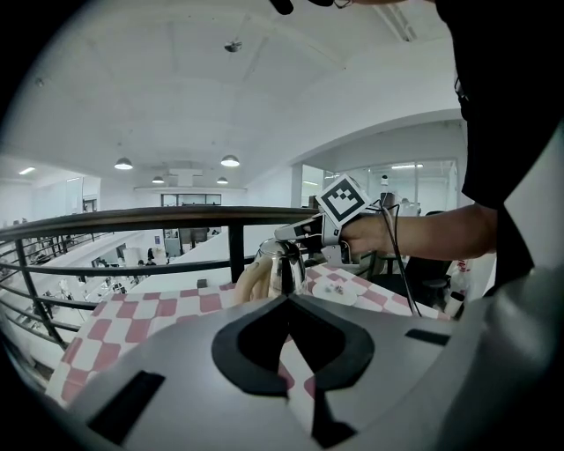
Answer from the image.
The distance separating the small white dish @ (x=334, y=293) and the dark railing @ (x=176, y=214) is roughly 0.6 meters.
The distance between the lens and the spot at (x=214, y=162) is 4.8 meters.
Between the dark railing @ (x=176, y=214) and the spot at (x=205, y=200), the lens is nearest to the dark railing @ (x=176, y=214).
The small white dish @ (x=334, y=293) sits 0.4 meters from the camera.
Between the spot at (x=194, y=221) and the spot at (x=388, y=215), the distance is 0.6 meters.
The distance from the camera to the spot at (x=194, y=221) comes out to 0.4 meters.
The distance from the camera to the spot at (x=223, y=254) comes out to 1.9 meters.
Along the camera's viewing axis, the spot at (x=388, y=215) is 0.2 meters out.
